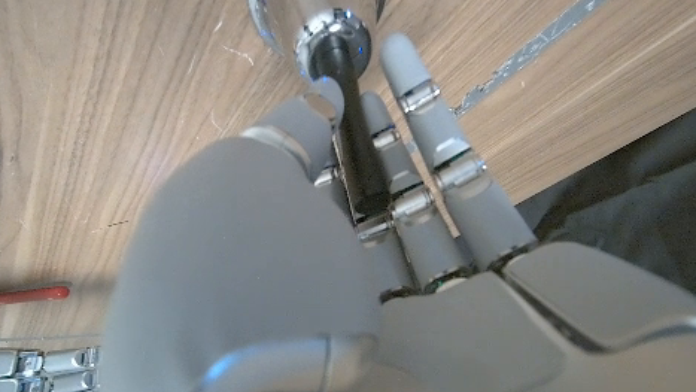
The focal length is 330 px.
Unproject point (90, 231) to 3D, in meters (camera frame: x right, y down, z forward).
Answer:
(-0.247, 0.032, 0.317)

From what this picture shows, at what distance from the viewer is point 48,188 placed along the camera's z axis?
10.27 inches

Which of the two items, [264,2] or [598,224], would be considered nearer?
[264,2]

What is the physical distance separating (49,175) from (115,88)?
102 mm

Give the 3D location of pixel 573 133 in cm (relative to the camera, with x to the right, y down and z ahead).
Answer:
(24.8, -6.2, 37.0)

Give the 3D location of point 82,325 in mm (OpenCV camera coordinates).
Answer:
(-410, 186, 501)

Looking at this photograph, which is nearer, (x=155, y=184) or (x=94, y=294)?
(x=155, y=184)

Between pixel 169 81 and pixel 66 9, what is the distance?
0.05 m

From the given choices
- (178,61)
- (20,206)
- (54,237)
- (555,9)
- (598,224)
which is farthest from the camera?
(598,224)

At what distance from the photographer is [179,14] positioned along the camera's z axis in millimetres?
183

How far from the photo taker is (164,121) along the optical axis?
0.771 ft

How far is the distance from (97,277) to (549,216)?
0.59 m

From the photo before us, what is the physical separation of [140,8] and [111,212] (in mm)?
193

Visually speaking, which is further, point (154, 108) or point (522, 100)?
point (522, 100)

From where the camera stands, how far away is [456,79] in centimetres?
26.7

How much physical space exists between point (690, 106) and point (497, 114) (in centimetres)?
25.9

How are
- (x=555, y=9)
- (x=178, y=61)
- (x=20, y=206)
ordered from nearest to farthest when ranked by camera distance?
(x=178, y=61) → (x=555, y=9) → (x=20, y=206)

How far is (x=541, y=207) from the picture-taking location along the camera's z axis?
1.575 feet

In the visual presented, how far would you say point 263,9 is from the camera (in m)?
0.18

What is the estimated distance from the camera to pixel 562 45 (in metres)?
0.26

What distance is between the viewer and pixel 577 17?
0.24 metres

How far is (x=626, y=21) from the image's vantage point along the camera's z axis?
0.26 metres

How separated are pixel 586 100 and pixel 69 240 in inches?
20.35
